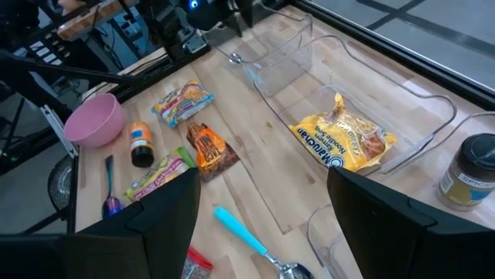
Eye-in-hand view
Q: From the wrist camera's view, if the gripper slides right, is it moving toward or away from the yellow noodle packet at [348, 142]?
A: toward
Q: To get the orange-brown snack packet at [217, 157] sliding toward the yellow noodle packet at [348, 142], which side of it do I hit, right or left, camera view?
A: left
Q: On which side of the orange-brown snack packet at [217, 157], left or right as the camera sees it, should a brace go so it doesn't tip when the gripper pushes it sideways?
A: left
